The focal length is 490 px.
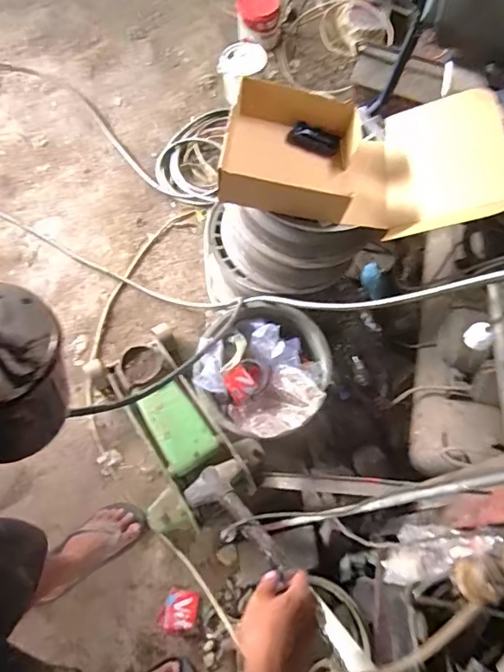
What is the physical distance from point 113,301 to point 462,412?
1.146 metres

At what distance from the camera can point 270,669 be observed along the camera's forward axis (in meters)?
0.524

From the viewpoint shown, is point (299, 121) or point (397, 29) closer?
point (299, 121)

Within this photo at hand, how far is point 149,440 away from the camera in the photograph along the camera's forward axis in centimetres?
143.8

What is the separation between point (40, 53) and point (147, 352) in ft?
5.217

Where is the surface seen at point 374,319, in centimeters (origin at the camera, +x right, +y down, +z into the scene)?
(39.8, -5.9, 153.4)

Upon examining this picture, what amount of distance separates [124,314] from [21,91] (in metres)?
1.217

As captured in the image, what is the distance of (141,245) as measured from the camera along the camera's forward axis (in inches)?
70.84

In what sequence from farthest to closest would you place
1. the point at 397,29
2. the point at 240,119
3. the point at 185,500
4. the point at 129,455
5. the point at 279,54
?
1. the point at 279,54
2. the point at 397,29
3. the point at 129,455
4. the point at 185,500
5. the point at 240,119

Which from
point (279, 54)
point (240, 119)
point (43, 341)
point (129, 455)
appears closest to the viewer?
point (43, 341)

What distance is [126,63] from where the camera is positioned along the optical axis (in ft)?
7.026

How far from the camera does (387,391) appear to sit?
1.512 metres

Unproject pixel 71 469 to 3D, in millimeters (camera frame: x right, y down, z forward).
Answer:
(-496, 361, 1464)

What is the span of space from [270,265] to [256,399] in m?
0.357

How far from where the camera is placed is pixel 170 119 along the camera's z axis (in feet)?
6.909

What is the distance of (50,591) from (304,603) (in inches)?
33.22

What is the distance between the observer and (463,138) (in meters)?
0.994

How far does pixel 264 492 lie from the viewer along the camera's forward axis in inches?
54.17

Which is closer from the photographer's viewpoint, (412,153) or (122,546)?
(412,153)

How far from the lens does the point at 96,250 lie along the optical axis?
1.783 metres

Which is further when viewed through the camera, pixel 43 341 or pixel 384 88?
pixel 384 88

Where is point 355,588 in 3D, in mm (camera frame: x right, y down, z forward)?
(272, 636, 1304)

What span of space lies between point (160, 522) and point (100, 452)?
0.291 metres
